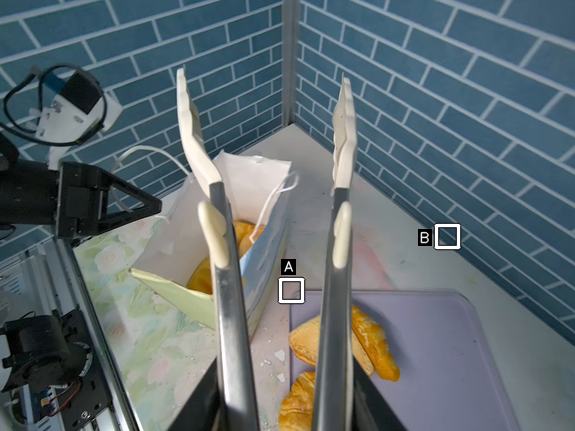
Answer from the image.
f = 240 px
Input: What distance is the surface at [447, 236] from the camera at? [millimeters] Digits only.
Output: 609
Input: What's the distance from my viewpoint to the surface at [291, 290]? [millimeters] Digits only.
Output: 529
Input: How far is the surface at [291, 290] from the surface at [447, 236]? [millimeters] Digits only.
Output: 407
